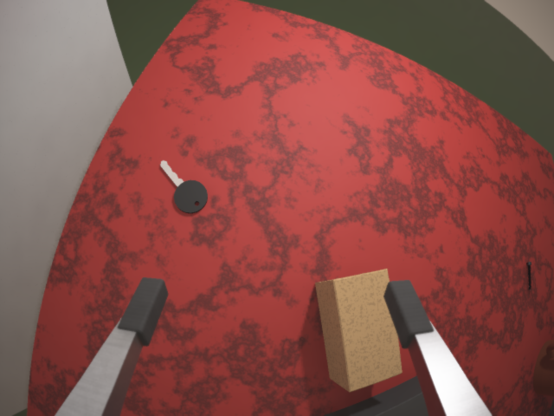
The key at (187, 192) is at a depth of 22cm.
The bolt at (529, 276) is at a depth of 27cm.
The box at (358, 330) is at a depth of 17cm.
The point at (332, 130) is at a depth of 27cm.
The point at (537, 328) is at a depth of 25cm.
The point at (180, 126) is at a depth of 24cm.
